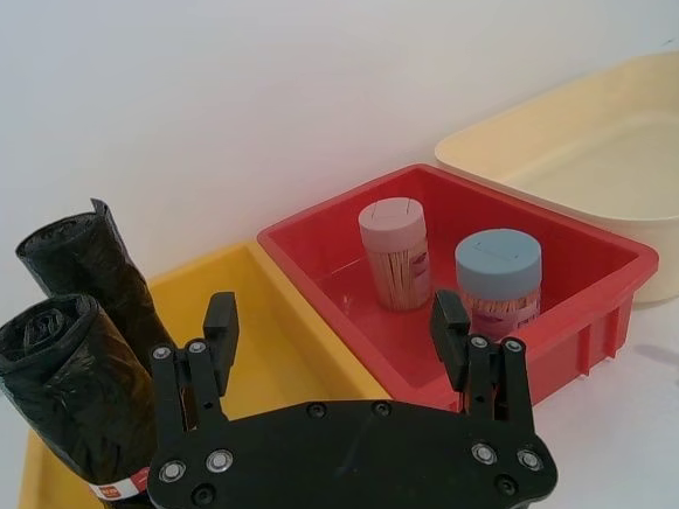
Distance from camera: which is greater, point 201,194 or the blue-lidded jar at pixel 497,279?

Point 201,194 sits farther back.

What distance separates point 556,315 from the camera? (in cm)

About 25 cm.

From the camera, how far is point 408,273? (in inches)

About 14 in from the camera.

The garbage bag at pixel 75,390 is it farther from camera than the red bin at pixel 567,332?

No

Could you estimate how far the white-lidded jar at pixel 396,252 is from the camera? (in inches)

Depth: 14 in.

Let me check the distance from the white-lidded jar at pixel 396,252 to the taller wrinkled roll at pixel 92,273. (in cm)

20 cm

